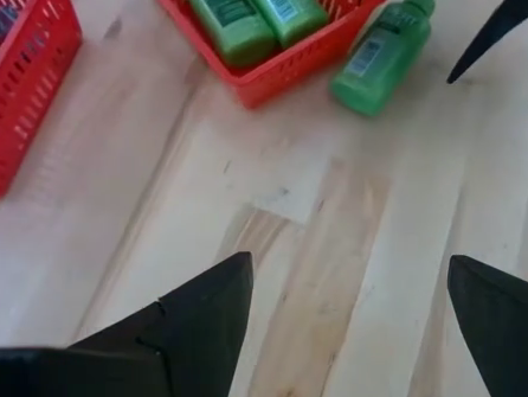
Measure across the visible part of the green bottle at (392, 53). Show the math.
Actual span ≈ 3.6 cm
Edges: (366, 34), (409, 65)
Span in the image = √((409 − 366)² + (65 − 34)²) = 53 px
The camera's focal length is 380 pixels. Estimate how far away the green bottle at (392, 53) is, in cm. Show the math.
Depth = focal length × actual span / span in the image = 380 × 3.6 / 53 = 25.8 cm
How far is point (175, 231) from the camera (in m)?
0.231
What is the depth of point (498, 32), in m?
0.234
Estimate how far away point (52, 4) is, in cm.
21.6
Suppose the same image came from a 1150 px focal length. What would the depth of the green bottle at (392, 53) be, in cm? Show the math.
Depth = focal length × actual span / span in the image = 1150 × 3.6 / 53 = 78.1 cm
